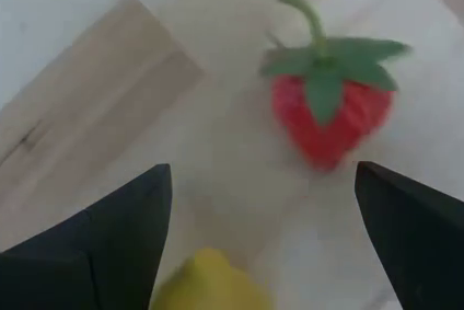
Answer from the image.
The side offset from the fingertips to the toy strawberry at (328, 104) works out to 15 mm right.
